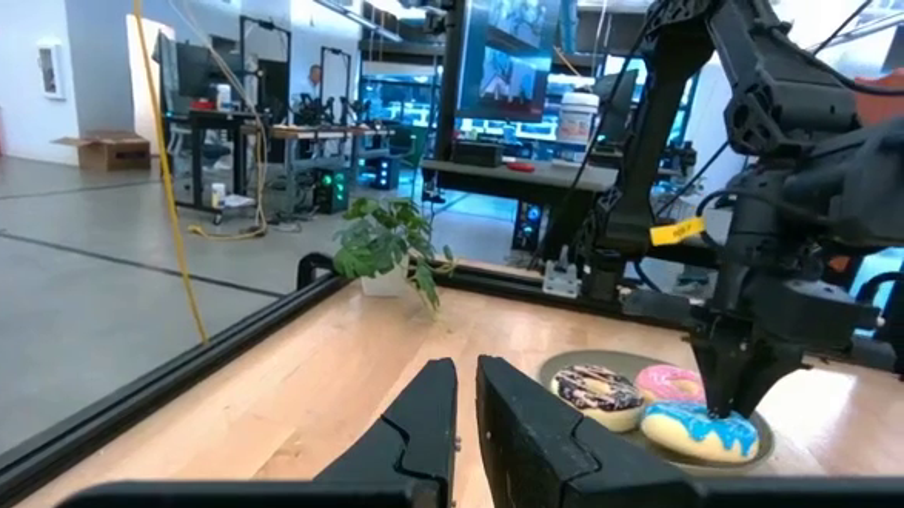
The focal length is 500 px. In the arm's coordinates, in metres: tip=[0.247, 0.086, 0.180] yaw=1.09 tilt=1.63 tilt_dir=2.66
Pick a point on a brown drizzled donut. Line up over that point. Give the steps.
Brown drizzled donut: at (596, 390)
Spot straight below the gripper: below the picture
Gap right in the picture ≈ 0.160 m
Gap up in the picture ≈ 0.284 m
Picture right, in the arm's axes = (cos(yaw), sin(yaw)) = (cos(1.09), sin(1.09)) = (0.462, 0.887)
Picture up, in the arm's axes = (-sin(yaw), cos(yaw)) = (-0.887, 0.462)
Move = gap right · picture right + gap up · picture up = 0.160 · (0.462, 0.887) + 0.284 · (-0.887, 0.462) = (-0.178, 0.273) m
Target = tip + move = (0.247, 0.086) + (-0.178, 0.273) = (0.069, 0.359) m
Distance to move = √((-0.178)² + 0.273²) = 0.326 m
Lined up before the move (within 0.02 m)? 0.326 ≥ 0.02, so no
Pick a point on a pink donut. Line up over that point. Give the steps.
Pink donut: at (672, 379)
Spot straight below the gripper: below the picture
Gap right in the picture ≈ 0.238 m
Gap up in the picture ≈ 0.309 m
Picture right, in the arm's axes = (cos(yaw), sin(yaw)) = (cos(1.09), sin(1.09)) = (0.462, 0.887)
Picture up, in the arm's axes = (-sin(yaw), cos(yaw)) = (-0.887, 0.462)
Move = gap right · picture right + gap up · picture up = 0.238 · (0.462, 0.887) + 0.309 · (-0.887, 0.462) = (-0.164, 0.354) m
Target = tip + move = (0.247, 0.086) + (-0.164, 0.354) = (0.083, 0.440) m
Distance to move = √((-0.164)² + 0.354²) = 0.390 m
Lined up before the move (within 0.02 m)? 0.390 ≥ 0.02, so no
